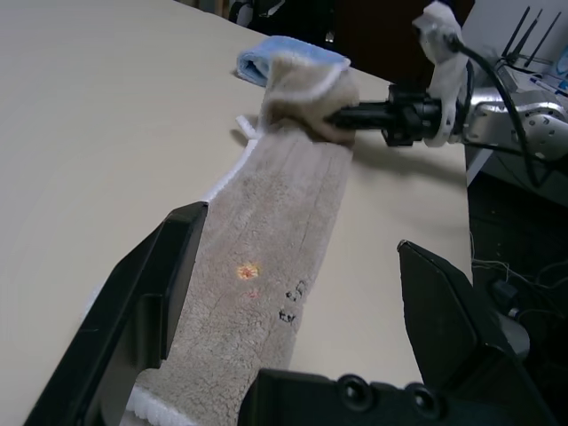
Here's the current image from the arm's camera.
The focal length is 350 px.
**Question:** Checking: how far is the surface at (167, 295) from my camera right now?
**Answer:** 77 millimeters

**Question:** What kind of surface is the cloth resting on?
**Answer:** A pale, cream-colored tabletop

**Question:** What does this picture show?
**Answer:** A robot arm's gripper holds one end of a partly folded beige towel on a pale table, with a blue cloth behind it and another gripper's dark jaws in the foreground.

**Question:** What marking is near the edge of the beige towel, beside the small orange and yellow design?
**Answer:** Black handwritten characters

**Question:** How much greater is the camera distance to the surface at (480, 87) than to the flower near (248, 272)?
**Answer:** 106 millimeters

